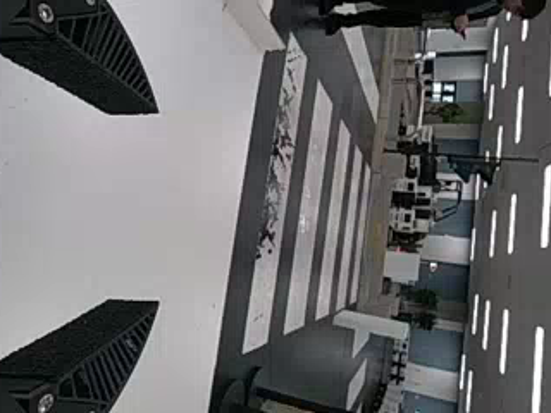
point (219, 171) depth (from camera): 23.0 inches
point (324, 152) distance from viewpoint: 145.5 inches
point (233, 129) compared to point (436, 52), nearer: point (233, 129)
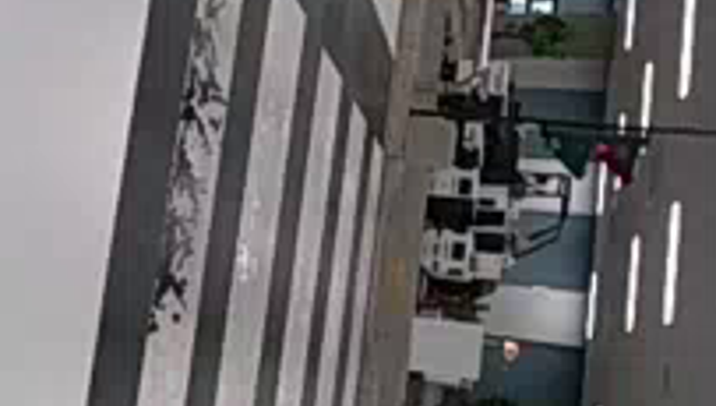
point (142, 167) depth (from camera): 88.7 inches
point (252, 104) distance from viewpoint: 125.8 inches
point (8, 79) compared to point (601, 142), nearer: point (8, 79)
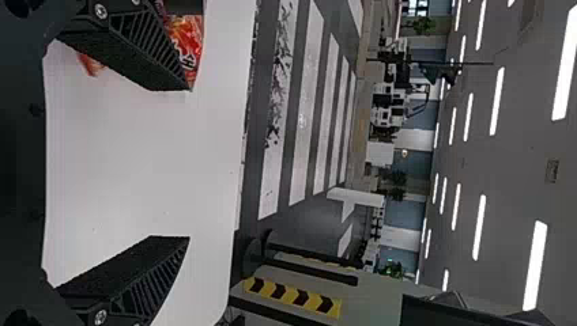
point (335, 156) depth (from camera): 205.8 inches
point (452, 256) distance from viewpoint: 294.8 inches
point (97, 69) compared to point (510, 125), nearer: point (97, 69)
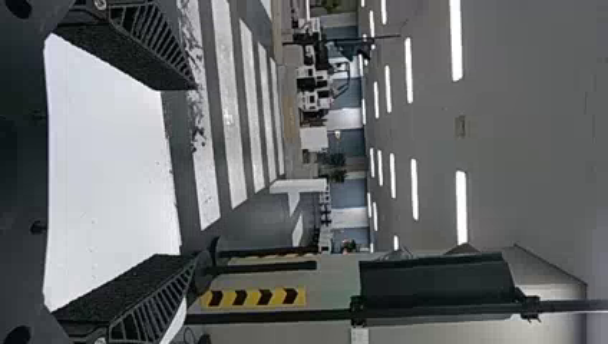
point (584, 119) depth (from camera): 78.8 inches
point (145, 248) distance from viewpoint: 21.1 inches
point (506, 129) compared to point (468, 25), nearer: point (506, 129)
